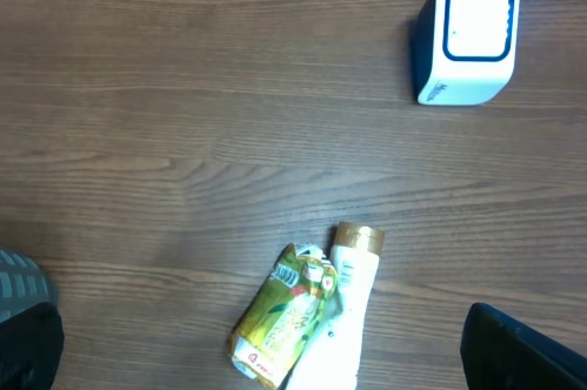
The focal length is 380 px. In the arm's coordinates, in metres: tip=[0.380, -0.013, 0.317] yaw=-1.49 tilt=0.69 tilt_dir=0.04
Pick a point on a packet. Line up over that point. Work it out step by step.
Packet: pixel (275, 329)
Where the gripper would land: (244, 292)
Gap right in the picture ≈ 0.029 m
Gap up in the picture ≈ -0.032 m
Picture right, in the arm's axes = (cos(yaw), sin(yaw)) = (cos(-1.49), sin(-1.49)) = (0.081, -0.997)
Picture up, in the arm's axes = (-sin(yaw), cos(yaw)) = (0.997, 0.081)
Move = gap right · picture right + gap up · picture up = 0.029 · (0.081, -0.997) + (-0.032) · (0.997, 0.081) = (-0.030, -0.032) m
Target = tip + move = (0.380, -0.013) + (-0.030, -0.032) = (0.350, -0.045) m
Distance to move = √((-0.030)² + (-0.032)²) = 0.044 m
Lined up before the move (within 0.02 m)? 0.044 ≥ 0.02, so no
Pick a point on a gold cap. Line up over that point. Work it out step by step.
Gold cap: pixel (357, 236)
Where the gripper would land: (244, 292)
Gap right in the picture ≈ 0.110 m
Gap up in the picture ≈ 0.055 m
Picture right, in the arm's axes = (cos(yaw), sin(yaw)) = (cos(-1.49), sin(-1.49)) = (0.081, -0.997)
Picture up, in the arm's axes = (-sin(yaw), cos(yaw)) = (0.997, 0.081)
Move = gap right · picture right + gap up · picture up = 0.110 · (0.081, -0.997) + 0.055 · (0.997, 0.081) = (0.064, -0.105) m
Target = tip + move = (0.380, -0.013) + (0.064, -0.105) = (0.444, -0.118) m
Distance to move = √(0.064² + (-0.105)²) = 0.123 m
Lined up before the move (within 0.02 m)? 0.123 ≥ 0.02, so no
